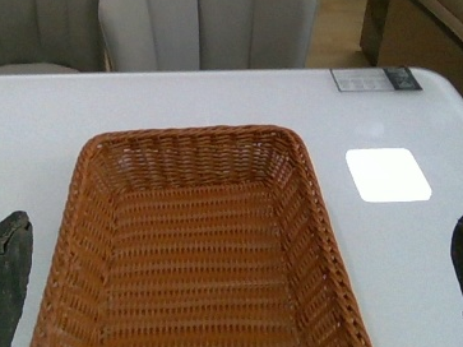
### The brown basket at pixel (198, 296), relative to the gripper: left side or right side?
left

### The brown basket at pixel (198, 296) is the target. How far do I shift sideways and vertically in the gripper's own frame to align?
1.0 cm left, 30.6 cm down

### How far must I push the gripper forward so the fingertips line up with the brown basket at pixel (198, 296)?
24.1 cm

